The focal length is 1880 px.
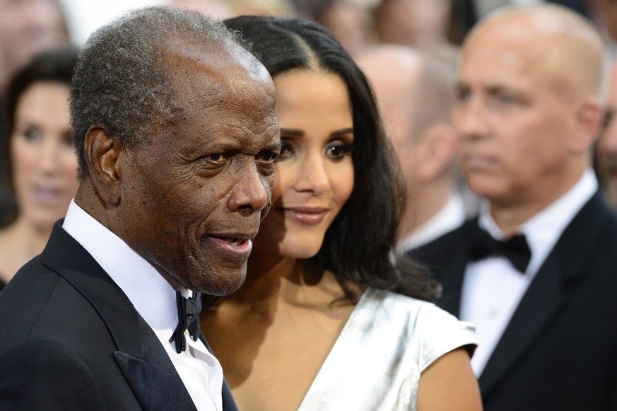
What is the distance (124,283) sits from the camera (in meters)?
3.81

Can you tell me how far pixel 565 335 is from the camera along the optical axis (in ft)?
23.2

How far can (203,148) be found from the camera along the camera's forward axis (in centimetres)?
370

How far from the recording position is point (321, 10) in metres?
13.2

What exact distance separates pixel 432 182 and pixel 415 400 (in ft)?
17.5

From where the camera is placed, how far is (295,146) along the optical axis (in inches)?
200

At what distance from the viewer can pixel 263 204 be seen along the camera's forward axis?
3898mm

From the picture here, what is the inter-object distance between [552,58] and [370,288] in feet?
9.99

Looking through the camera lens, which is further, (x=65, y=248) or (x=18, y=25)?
(x=18, y=25)

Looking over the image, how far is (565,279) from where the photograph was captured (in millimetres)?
7297

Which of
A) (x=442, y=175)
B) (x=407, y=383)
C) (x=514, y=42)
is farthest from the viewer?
(x=442, y=175)

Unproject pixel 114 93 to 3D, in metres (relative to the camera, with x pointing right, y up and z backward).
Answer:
(-0.38, 0.22, -3.69)

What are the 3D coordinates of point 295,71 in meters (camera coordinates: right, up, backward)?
(-0.03, 0.36, -5.13)

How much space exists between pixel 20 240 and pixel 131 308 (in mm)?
4824

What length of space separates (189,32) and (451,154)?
6542 millimetres

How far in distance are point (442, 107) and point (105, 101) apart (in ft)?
22.4

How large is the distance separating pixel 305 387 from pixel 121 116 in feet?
5.40

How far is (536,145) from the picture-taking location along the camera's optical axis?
26.7ft

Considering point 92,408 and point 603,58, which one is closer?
point 92,408

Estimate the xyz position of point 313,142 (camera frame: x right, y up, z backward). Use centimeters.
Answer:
(1, 17, -507)

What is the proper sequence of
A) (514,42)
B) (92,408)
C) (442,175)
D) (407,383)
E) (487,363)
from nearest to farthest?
1. (92,408)
2. (407,383)
3. (487,363)
4. (514,42)
5. (442,175)

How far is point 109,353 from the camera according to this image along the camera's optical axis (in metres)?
3.54
